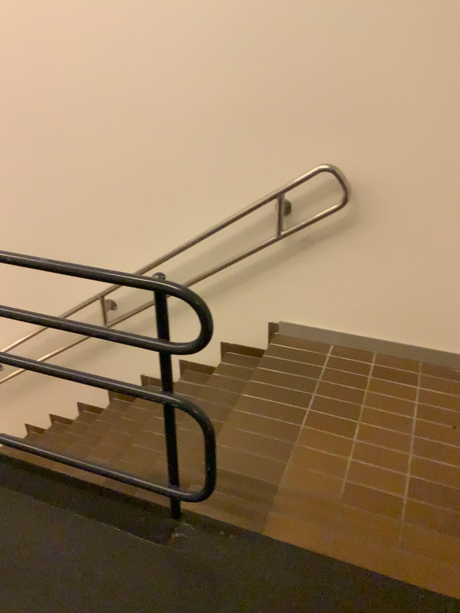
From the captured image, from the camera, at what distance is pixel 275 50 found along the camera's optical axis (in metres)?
2.02

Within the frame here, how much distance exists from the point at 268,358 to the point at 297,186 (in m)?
0.84

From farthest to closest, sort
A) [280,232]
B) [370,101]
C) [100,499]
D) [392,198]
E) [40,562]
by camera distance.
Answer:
[280,232] > [392,198] > [370,101] > [100,499] > [40,562]

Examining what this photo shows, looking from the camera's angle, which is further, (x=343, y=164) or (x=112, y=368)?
(x=112, y=368)

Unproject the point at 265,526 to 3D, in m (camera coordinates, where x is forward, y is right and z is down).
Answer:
(1.68, 0.12, 0.71)

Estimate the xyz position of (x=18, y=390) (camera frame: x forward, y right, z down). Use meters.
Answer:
(3.86, -1.59, 0.63)

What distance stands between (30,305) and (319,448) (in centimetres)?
208

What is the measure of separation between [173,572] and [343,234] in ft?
4.93

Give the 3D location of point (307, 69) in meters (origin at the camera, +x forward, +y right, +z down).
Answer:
(2.01, 0.30, -0.93)

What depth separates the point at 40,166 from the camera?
272cm

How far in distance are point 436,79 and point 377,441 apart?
137 cm

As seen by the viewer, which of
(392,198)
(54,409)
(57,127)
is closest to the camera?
(392,198)

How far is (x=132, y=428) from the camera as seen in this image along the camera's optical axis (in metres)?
2.90

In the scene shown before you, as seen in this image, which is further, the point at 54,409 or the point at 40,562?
the point at 54,409

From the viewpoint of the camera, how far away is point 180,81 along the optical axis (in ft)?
7.29

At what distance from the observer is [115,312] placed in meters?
2.85

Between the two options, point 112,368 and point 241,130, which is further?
point 112,368

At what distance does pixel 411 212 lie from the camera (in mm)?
2131

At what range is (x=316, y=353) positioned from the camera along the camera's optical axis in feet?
8.27

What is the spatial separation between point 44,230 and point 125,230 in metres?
0.53

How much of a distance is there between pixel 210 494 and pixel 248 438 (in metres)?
0.31

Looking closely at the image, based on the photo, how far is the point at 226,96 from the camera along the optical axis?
2.18m

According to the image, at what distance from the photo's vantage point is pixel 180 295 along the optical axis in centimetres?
119
